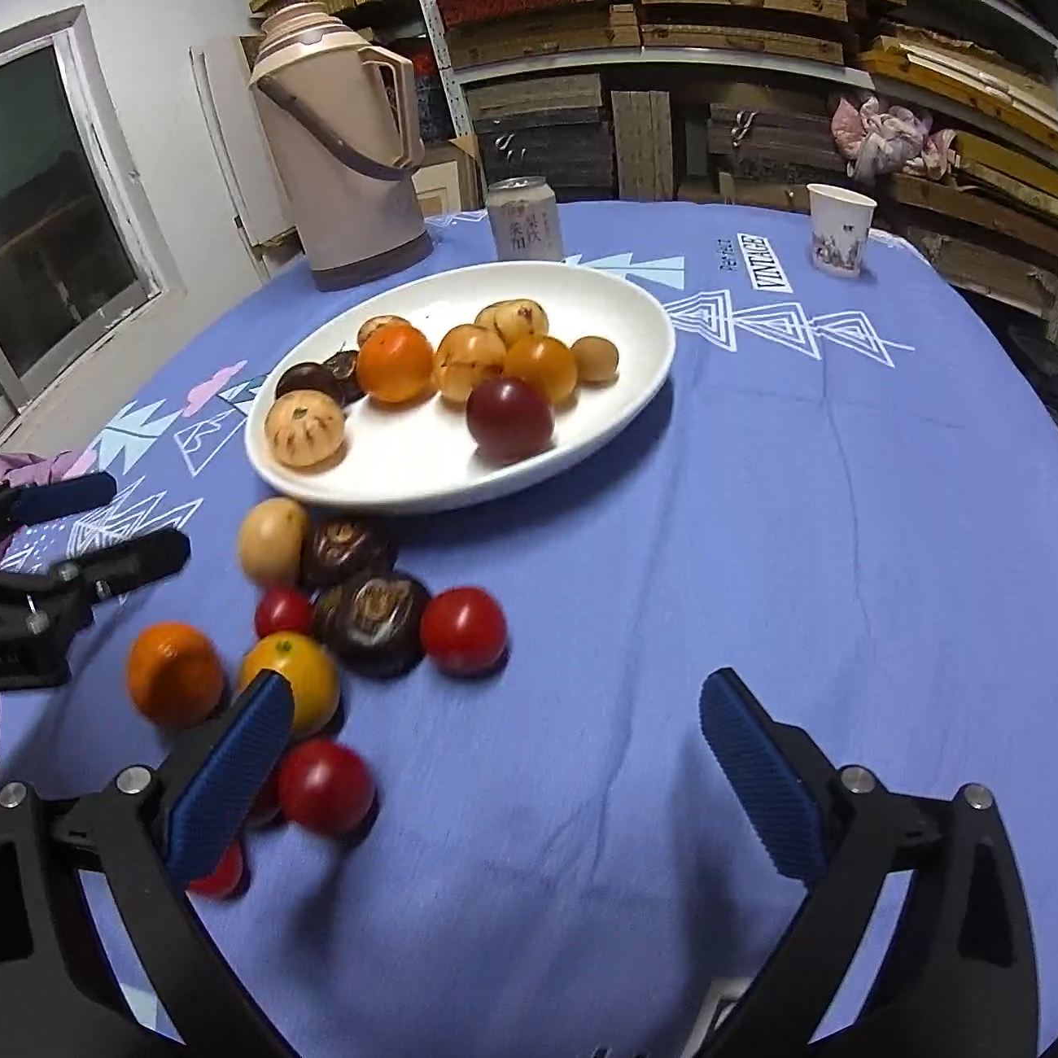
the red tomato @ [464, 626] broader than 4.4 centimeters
no

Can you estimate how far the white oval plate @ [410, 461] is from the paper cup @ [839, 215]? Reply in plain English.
Roughly 44.1 centimeters.

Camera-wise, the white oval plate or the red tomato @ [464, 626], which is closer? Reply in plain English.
the red tomato

